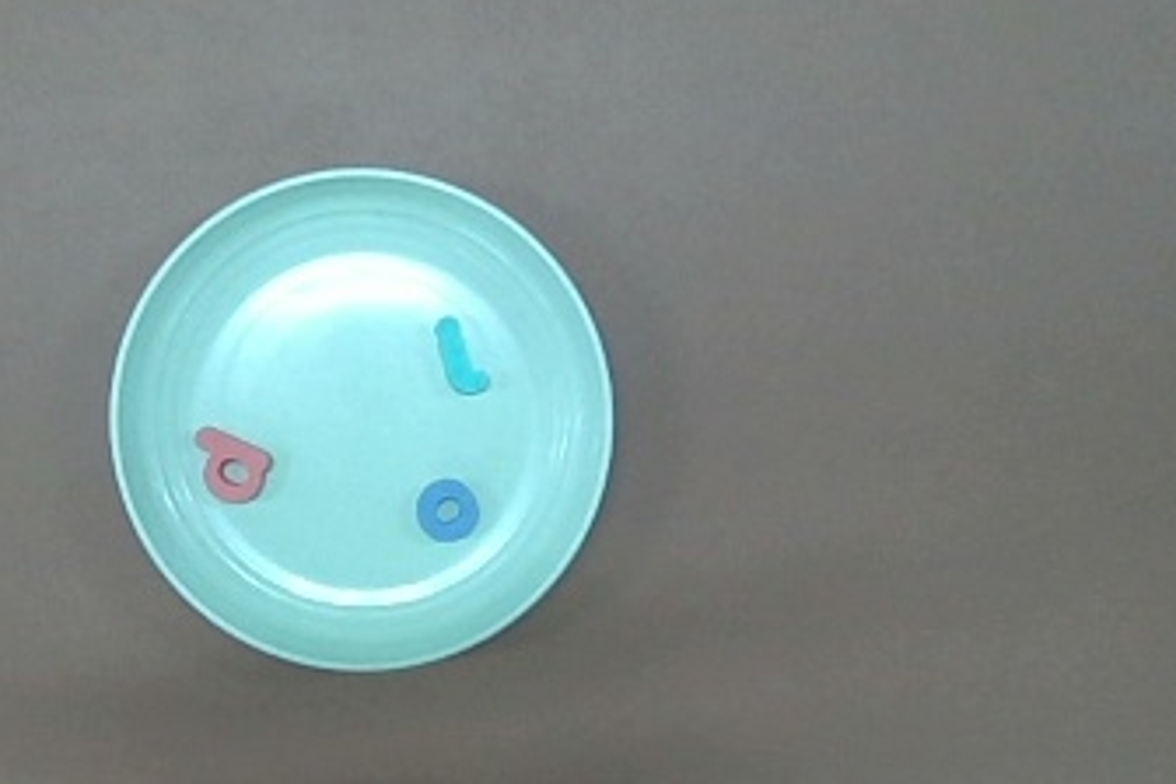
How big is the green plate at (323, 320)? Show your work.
Actual size ≈ 19.8 cm
Edges: (110, 420), (614, 420)
Size in the image = 614 − 110 = 504 px
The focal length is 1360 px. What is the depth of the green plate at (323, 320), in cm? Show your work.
Distance from the camera = focal length × actual size ÷ size in the image = 1360 × 19.8 ÷ 504 = 53.4 cm
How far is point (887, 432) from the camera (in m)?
0.558
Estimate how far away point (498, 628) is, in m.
0.543
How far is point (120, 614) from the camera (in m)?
0.566
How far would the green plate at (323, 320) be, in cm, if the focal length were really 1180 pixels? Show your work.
Distance from the camera = focal length × actual size ÷ size in the image = 1180 × 19.8 ÷ 504 = 46.4 cm
